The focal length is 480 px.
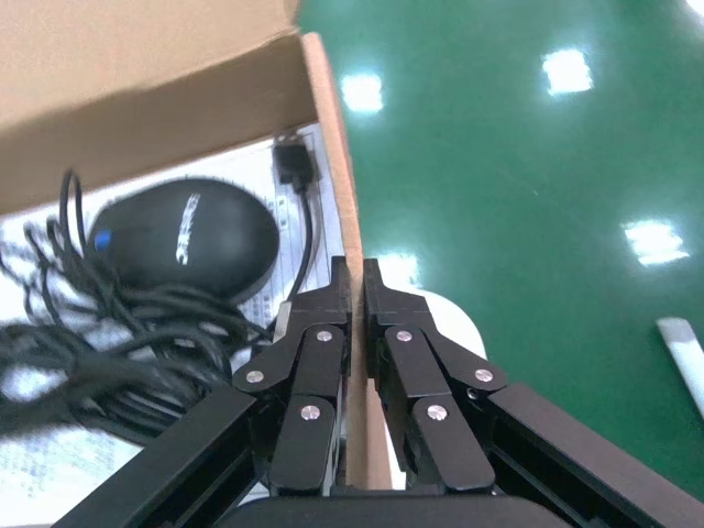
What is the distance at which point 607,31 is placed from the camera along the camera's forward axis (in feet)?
4.329

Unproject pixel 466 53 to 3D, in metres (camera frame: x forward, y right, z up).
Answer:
(1.310, 0.308, 0.568)

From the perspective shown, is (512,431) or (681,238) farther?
(681,238)

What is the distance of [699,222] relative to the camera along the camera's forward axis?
3.568 feet

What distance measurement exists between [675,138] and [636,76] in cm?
20.1

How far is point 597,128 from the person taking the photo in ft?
3.929

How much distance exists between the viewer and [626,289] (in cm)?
103.3

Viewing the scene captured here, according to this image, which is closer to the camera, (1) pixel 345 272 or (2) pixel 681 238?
(1) pixel 345 272

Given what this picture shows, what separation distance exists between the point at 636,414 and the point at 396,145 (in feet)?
2.543

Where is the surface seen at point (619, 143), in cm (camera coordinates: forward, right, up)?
(117.8, 64.1, 28.9)

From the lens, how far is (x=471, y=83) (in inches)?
49.98

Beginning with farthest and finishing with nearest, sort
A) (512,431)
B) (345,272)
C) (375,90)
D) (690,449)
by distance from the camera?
(375,90) → (690,449) → (345,272) → (512,431)

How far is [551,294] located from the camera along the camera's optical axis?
1.034 metres

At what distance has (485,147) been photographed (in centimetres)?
118.9

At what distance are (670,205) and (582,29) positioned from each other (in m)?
0.557

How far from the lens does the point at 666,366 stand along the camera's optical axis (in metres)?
0.966

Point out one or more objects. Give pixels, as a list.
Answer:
- paper sheet (42,468)
- mouse (183,239)

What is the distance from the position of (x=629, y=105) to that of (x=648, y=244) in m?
0.386
